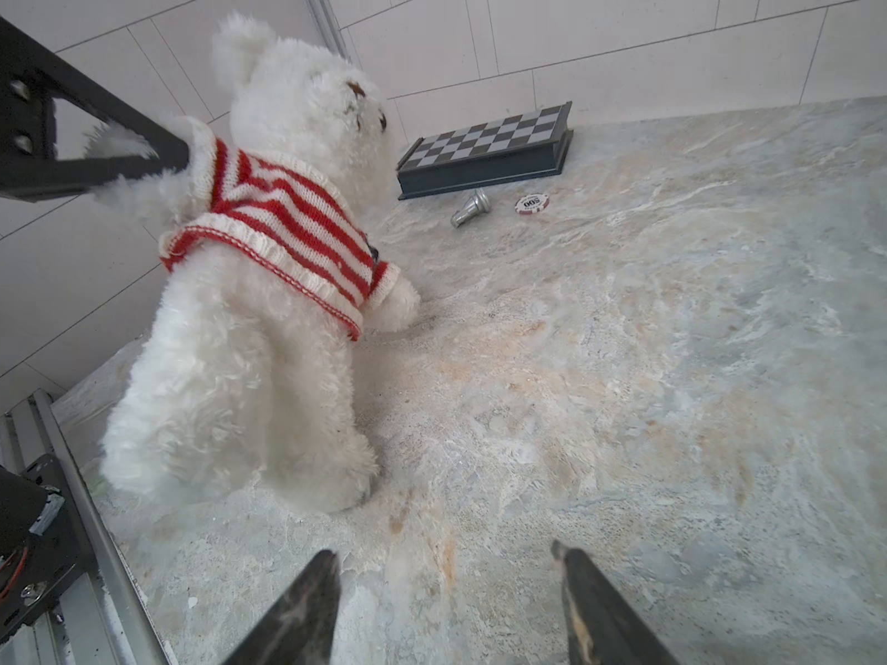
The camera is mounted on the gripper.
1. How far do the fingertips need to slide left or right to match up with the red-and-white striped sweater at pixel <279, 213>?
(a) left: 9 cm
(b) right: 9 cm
a
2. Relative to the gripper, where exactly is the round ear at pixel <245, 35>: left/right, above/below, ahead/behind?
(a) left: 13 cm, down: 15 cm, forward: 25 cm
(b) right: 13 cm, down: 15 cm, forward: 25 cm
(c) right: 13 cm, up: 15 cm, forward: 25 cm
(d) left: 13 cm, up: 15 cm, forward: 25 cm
d
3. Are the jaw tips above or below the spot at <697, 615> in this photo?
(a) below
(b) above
b
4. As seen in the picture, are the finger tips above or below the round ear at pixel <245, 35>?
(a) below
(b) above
a
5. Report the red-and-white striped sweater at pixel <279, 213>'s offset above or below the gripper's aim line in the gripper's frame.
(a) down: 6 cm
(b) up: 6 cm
b
